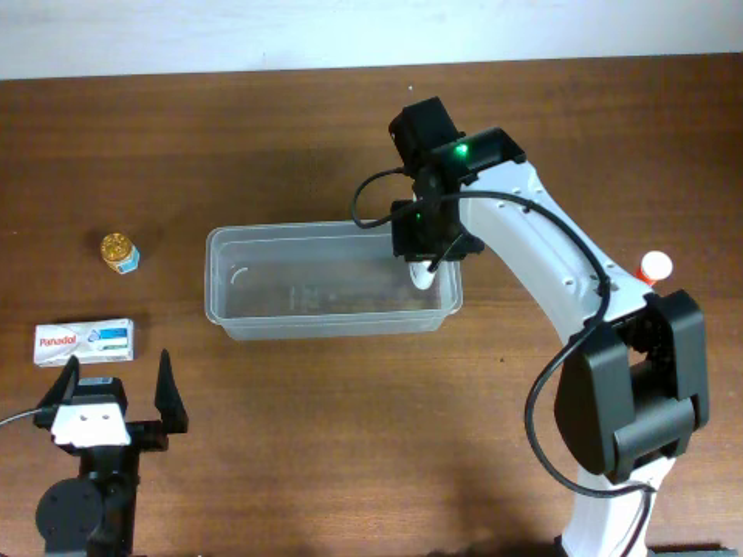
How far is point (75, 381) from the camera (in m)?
0.766
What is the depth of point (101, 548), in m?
0.618
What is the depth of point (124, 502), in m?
0.679
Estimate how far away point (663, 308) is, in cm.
48.7
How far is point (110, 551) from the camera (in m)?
0.647
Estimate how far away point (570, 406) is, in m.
0.524
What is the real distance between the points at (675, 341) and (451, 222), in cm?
26.7
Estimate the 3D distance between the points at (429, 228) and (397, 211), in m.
0.068
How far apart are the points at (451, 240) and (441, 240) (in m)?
0.011
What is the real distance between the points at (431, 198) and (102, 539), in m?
0.418
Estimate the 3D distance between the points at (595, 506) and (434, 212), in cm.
29.4
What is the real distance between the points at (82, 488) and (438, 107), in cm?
48.2
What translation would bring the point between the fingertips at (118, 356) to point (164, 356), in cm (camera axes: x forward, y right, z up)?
-1.2, 5.3, 0.1
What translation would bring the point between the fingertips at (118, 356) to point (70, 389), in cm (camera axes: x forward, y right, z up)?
-0.7, -5.0, -3.4
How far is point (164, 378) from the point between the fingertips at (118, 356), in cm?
7.2
